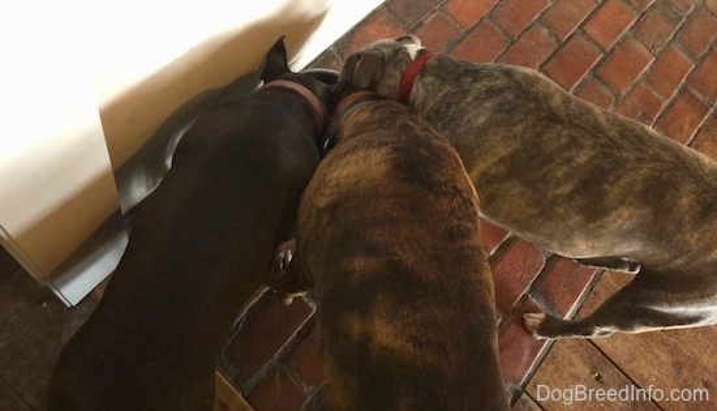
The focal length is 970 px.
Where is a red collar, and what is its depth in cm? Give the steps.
Position in the image: (303, 94)
Edges: (274, 80), (323, 112)
Span in the image = √((323 − 274)² + (112 − 80)²) = 59 px
Real span ≈ 10.5 cm
Distance from the camera = focal length × real span ÷ span in the image = 970 × 10.5 ÷ 59 = 172.6 cm
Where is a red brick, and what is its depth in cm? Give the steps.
Position in the image: (265, 333)
Edges: (234, 365), (299, 299)
Span in the image = √((299 − 234)² + (365 − 299)²) = 93 px
Real span ≈ 17.1 cm
Distance from the camera = focal length × real span ÷ span in the image = 970 × 17.1 ÷ 93 = 178.4 cm
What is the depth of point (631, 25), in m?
2.239
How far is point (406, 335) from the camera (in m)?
1.346
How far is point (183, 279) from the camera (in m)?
1.385
